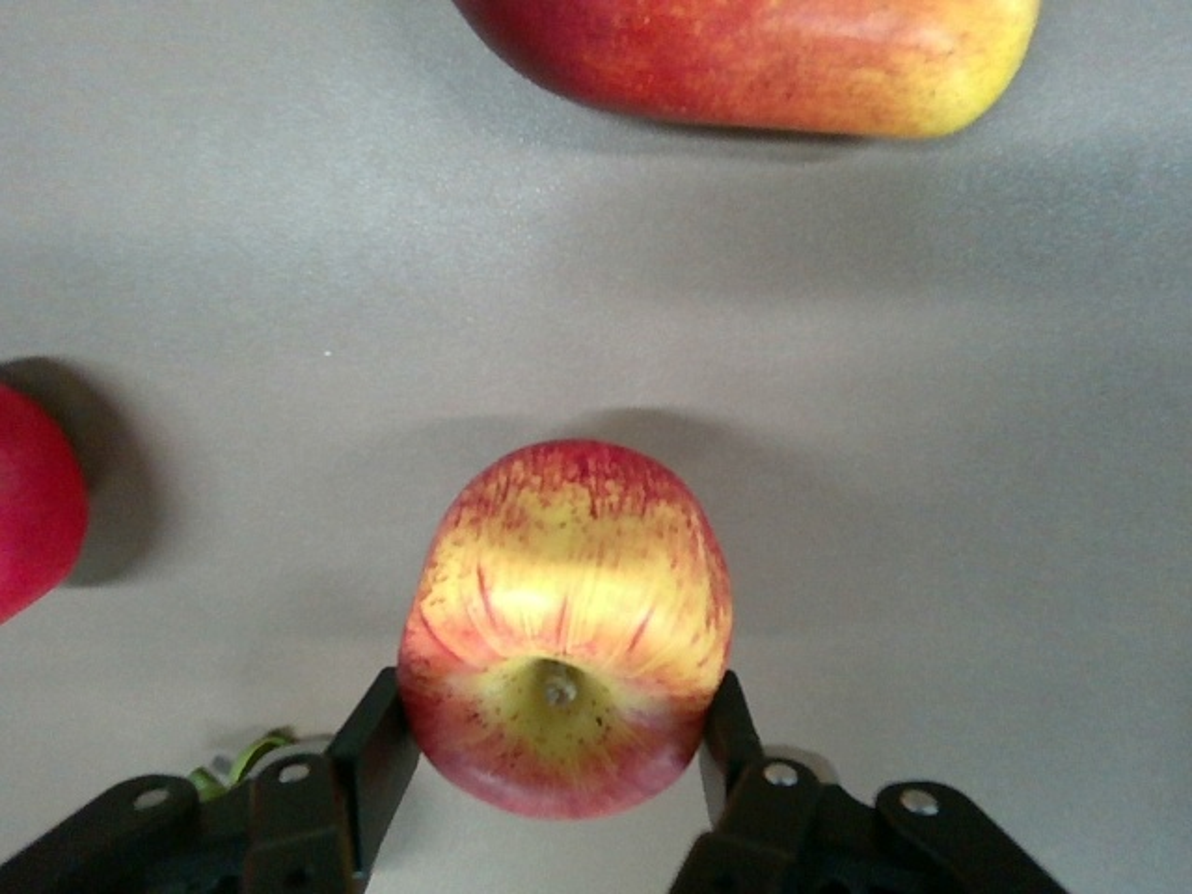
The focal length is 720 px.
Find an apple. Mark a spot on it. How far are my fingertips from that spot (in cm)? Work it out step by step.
Where the fingertips would meet: pixel (556, 727), depth ~ 16.4 cm
Apple: pixel (565, 650), depth ~ 12.9 cm
Ahead = object depth - fingertip depth = 12.9 - 16.4 = -3.5 cm
Right of the fingertips ~ 0.4 cm
Down from the fingertips ~ -2.7 cm
Distance = sqrt(ahead**2 + right**2 + down**2) = sqrt((-3.5)**2 + 0.4**2 + (-2.7)**2) = 4.4 cm
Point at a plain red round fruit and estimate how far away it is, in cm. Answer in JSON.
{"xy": [43, 488], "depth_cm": 19.0}
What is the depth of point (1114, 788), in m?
0.226
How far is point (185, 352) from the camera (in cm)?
20.8
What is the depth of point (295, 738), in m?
0.251
